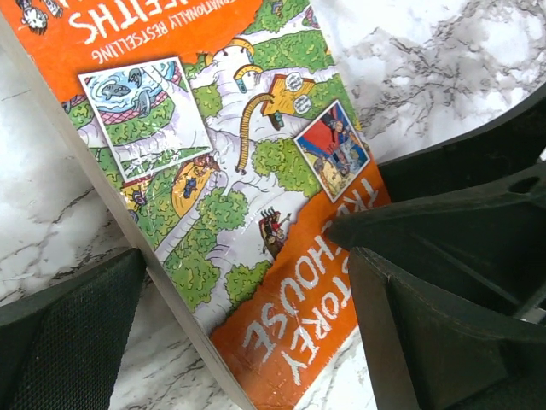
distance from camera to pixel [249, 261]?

15.3 centimetres

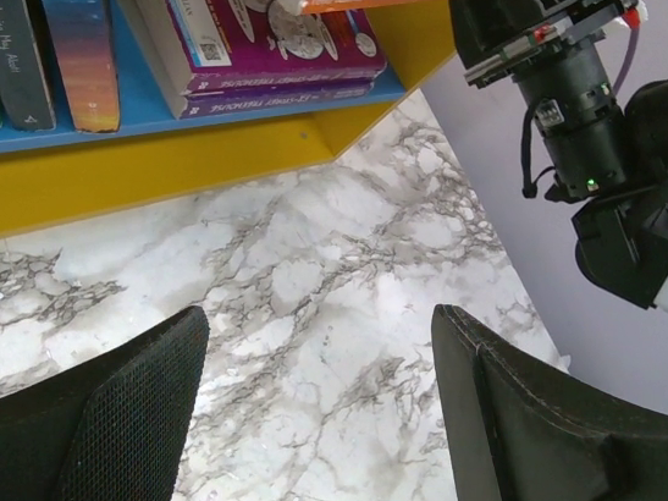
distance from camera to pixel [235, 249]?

52.3 centimetres

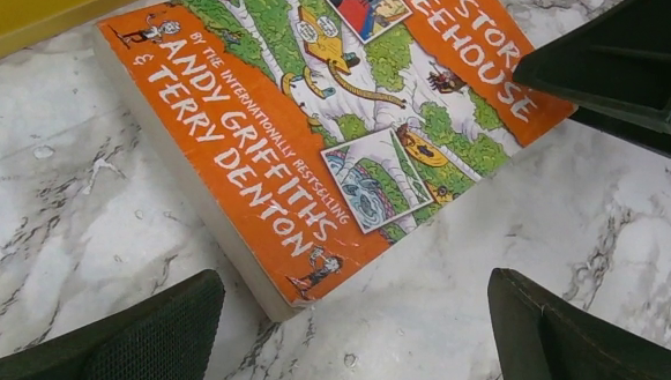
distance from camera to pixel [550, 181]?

30.0 centimetres

